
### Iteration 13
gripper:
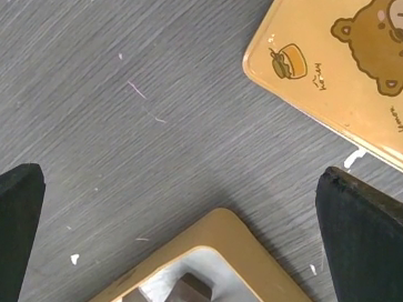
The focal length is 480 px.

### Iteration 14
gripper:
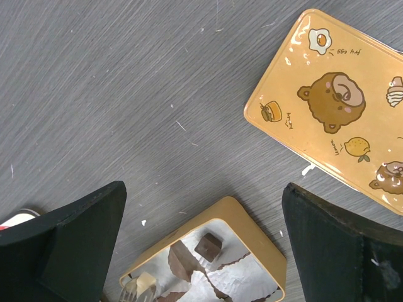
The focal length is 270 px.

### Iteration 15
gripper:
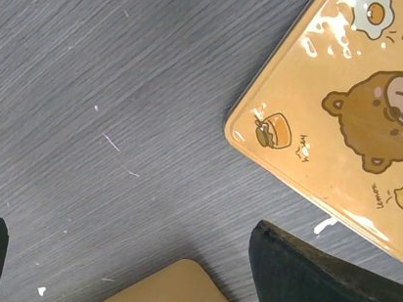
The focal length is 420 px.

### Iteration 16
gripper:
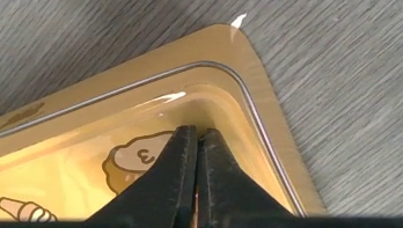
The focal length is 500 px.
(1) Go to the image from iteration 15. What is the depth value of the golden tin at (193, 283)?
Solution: 28.3 centimeters
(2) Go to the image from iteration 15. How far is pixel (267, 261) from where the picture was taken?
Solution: 13.2 centimeters
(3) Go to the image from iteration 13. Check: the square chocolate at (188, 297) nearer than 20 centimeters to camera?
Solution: No
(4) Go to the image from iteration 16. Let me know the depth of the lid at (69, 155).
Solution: 17.0 centimeters
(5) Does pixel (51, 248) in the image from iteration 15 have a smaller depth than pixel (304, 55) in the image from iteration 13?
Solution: No
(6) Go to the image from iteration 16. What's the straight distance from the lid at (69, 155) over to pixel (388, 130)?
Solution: 13.2 centimeters
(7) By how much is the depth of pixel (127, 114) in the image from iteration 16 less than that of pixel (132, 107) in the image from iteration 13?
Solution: 17.1 centimeters
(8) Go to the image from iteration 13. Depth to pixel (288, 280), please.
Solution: 33.5 centimeters
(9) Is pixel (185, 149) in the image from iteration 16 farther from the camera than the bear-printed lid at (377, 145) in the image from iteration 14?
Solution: No
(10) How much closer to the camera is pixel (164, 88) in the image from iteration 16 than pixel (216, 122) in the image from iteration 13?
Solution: 15.9 centimeters
